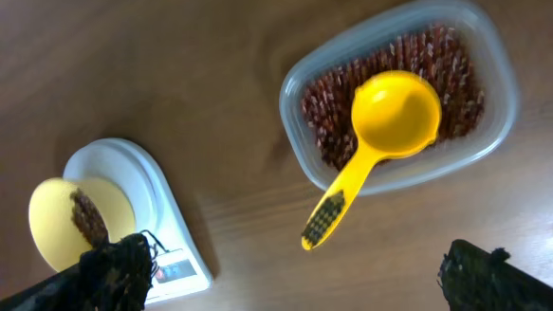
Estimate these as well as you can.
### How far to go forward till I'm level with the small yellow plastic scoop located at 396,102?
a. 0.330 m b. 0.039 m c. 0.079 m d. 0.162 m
d

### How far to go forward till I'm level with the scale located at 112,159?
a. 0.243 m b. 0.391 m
a

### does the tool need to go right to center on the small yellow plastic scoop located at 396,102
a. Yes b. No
a

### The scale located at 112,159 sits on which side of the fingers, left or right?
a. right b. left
b

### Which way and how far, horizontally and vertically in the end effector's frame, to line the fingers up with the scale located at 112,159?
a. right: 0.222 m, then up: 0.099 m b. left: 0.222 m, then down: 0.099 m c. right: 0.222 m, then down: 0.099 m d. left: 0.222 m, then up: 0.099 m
b

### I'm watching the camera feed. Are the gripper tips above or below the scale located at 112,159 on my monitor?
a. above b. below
b

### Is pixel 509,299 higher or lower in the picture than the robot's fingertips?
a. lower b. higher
a

